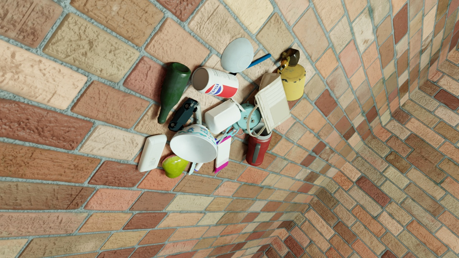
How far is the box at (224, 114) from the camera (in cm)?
103.6
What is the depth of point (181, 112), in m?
0.92
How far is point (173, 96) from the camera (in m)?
0.81
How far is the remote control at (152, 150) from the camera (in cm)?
97.2
